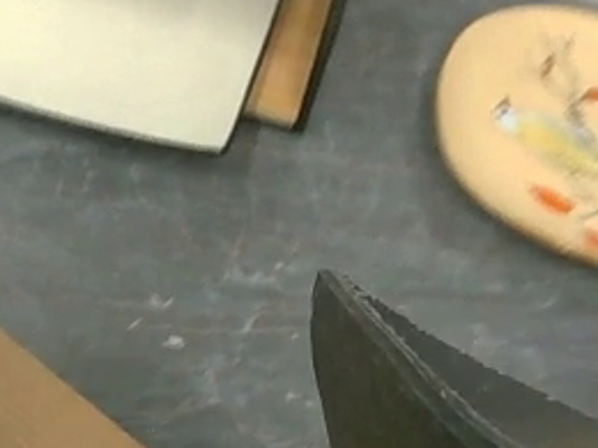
The distance between the lens and point (x=169, y=35) is 54.2 centimeters.
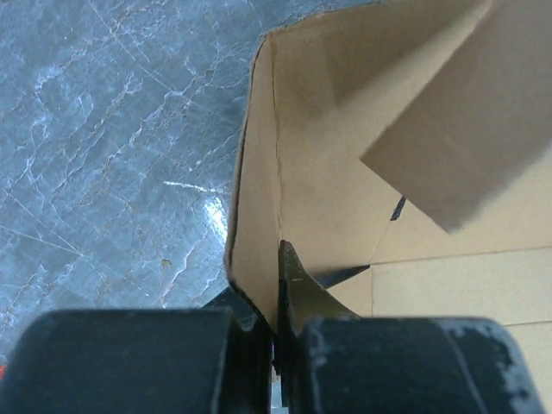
The distance between the lens and point (x=49, y=163) is 21.6 centimeters.
